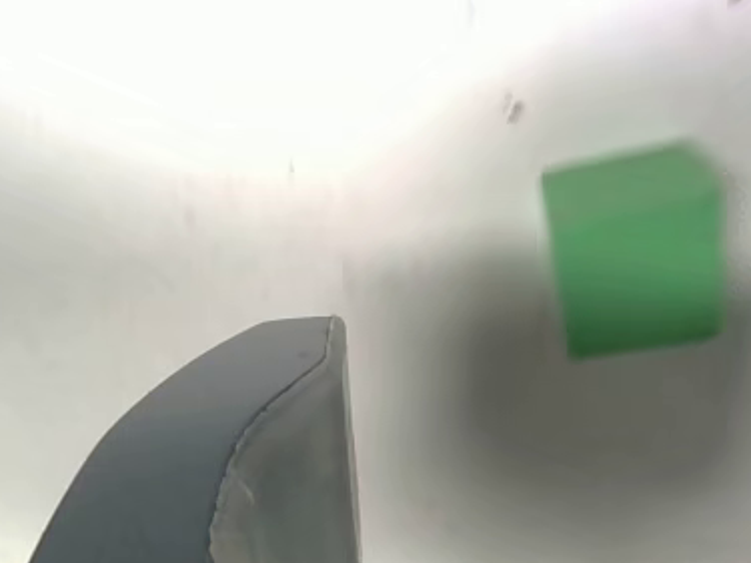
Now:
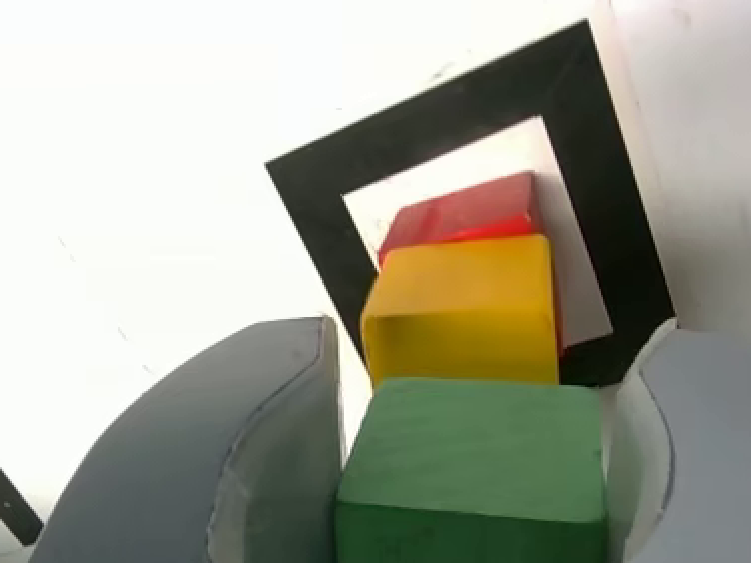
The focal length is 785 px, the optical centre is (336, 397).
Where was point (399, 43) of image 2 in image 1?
out of view
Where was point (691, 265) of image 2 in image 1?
out of view
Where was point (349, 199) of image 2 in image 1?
out of view
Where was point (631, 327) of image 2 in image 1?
out of view
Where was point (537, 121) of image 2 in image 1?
out of view
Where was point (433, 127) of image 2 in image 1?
out of view
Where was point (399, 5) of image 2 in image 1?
out of view
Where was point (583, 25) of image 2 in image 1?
out of view
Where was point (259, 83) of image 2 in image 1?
out of view
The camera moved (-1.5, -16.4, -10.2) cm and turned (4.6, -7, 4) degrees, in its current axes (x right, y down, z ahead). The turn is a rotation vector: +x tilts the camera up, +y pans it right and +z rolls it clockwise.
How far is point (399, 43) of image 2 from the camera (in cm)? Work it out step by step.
Match in image 1: out of view, so can't triangulate
Depth by eye: about 21.0 cm
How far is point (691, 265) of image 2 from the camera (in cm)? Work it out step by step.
Match in image 1: out of view, so can't triangulate
Depth by eye: about 22.4 cm
